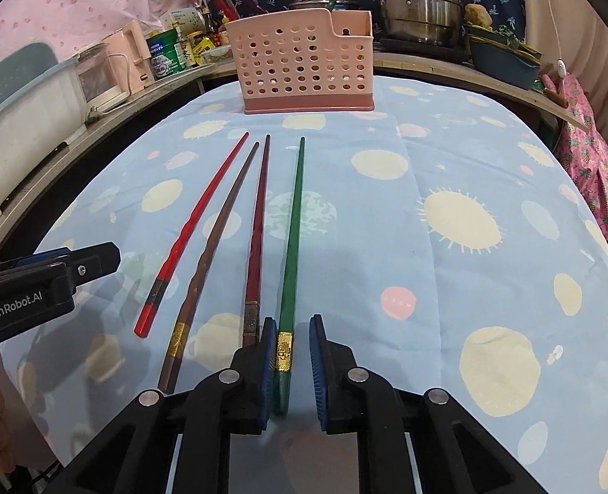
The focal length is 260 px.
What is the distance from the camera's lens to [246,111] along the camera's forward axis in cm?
33.9

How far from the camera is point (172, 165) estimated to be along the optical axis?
25.7 centimetres

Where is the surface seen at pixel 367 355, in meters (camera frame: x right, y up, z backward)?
(0.031, -0.051, -0.115)

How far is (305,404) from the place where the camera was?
102mm

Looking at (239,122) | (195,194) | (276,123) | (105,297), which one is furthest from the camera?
(239,122)

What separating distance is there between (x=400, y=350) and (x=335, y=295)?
4.5 centimetres

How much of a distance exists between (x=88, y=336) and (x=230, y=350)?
0.371 ft

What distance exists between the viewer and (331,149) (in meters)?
0.236

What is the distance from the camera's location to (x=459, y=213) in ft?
0.554

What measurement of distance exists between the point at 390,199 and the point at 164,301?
0.552 ft

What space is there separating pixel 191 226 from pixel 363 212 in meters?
0.125

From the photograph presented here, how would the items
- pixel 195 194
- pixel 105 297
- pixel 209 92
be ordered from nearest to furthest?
pixel 105 297 → pixel 195 194 → pixel 209 92

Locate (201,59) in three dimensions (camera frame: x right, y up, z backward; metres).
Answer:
(-0.400, 0.768, -0.805)

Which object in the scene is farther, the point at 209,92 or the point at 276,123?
the point at 209,92

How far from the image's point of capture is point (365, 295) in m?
0.136

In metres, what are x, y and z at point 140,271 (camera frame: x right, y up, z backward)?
(-0.117, -0.016, -0.162)

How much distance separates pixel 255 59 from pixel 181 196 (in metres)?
0.216

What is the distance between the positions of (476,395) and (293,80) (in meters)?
0.363

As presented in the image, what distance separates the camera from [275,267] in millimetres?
153

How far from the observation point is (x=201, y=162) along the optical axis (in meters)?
0.249

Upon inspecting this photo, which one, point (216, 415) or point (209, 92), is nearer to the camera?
point (216, 415)

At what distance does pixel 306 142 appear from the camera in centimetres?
25.0
